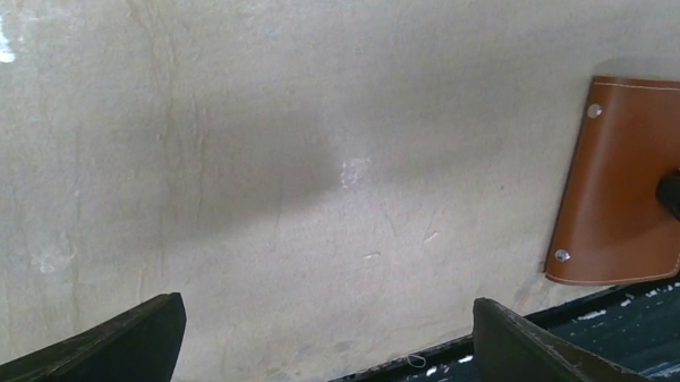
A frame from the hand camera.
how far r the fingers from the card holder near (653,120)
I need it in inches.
~7.4 in
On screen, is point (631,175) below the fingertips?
no
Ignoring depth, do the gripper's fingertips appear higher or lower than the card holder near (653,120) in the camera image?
lower
